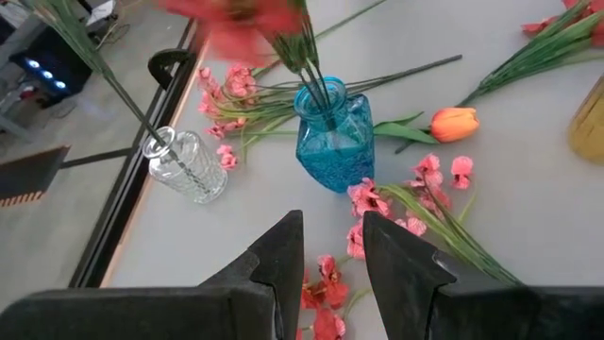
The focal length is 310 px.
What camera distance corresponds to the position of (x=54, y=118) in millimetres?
2951

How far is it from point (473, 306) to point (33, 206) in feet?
9.797

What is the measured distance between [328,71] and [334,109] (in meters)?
0.244

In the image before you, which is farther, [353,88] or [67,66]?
[67,66]

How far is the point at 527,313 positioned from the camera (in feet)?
0.121

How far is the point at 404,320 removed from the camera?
72mm

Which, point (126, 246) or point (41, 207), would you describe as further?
point (41, 207)

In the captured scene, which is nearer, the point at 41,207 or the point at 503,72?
the point at 503,72

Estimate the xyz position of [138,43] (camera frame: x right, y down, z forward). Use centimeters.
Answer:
(-174.8, -135.2, 317.2)

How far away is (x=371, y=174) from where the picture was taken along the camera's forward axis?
298 mm

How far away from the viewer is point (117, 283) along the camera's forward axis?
393 mm

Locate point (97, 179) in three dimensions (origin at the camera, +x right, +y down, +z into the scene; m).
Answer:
(-1.442, 0.047, 2.105)

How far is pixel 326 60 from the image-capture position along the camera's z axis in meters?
0.487

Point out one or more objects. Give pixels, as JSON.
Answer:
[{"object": "clear vase", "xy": [185, 165]}]

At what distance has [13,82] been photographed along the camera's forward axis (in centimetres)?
314.1

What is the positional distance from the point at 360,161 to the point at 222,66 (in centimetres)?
42.6

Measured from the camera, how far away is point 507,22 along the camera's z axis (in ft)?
1.307

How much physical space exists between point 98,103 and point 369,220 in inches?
132.23
